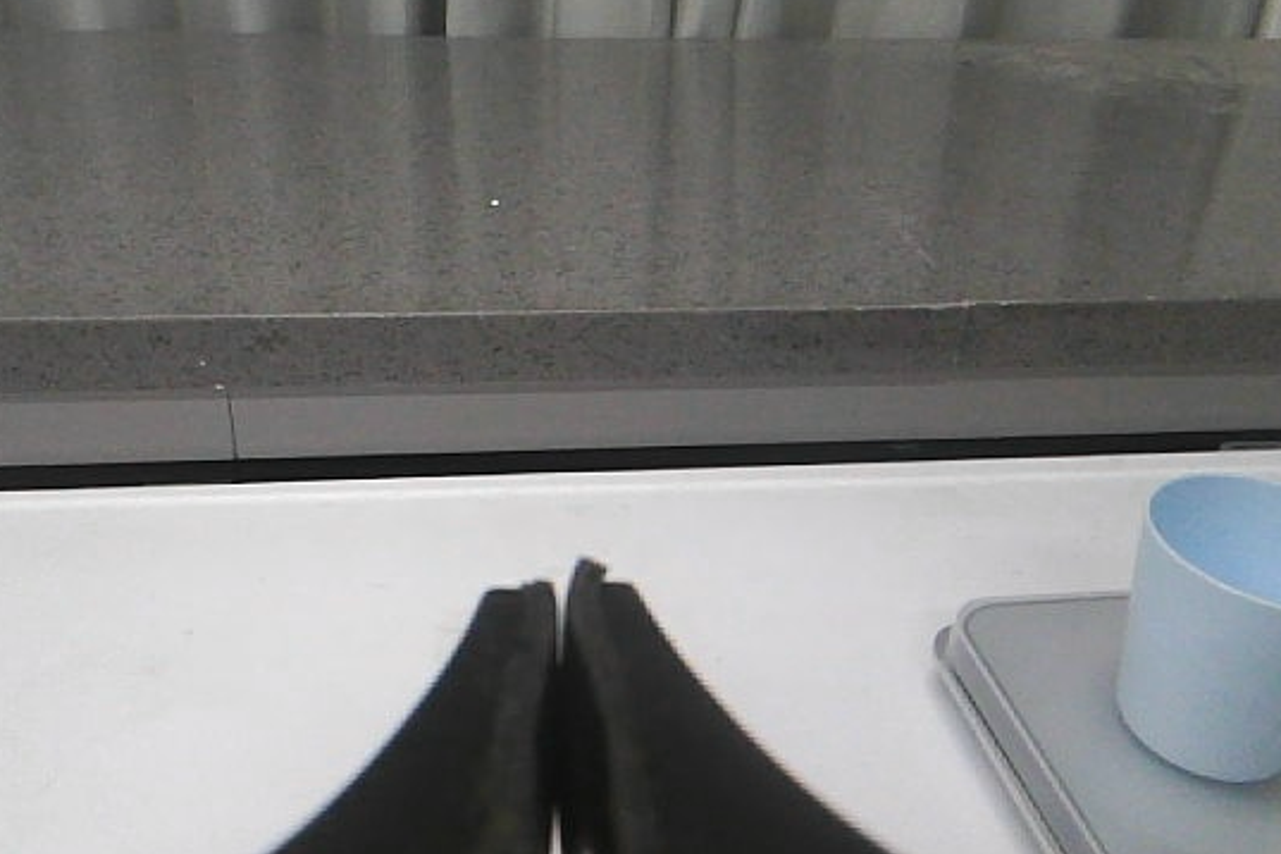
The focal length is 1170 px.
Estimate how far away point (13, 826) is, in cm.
41.3
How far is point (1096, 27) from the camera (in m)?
1.174
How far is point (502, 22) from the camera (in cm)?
112.7
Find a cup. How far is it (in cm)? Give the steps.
Location: (1220, 640)
Edge pixels: (1217, 475), (1217, 778)
Apparent span = 778 − 475 = 303 px
True span ≈ 10.1 cm
Distance = focal length × true span ÷ apparent span = 1170 × 10.1 ÷ 303 = 39.0 cm
